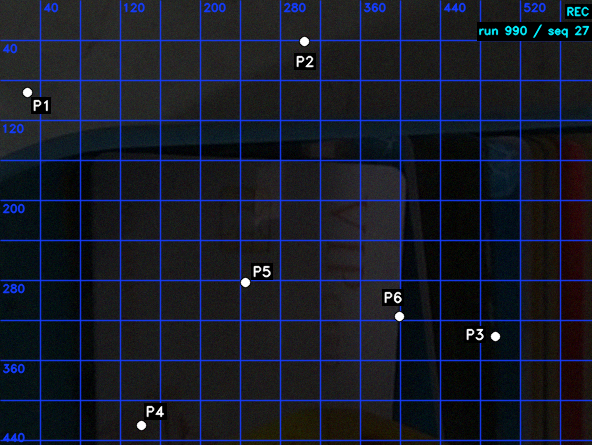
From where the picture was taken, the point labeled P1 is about twelve centimetres away.
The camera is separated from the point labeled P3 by twelve centimetres.
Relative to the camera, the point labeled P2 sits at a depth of thirteen centimetres.
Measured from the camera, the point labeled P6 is eleven centimetres away.
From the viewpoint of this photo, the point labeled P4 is twelve centimetres away.
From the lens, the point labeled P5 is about eleven centimetres away.
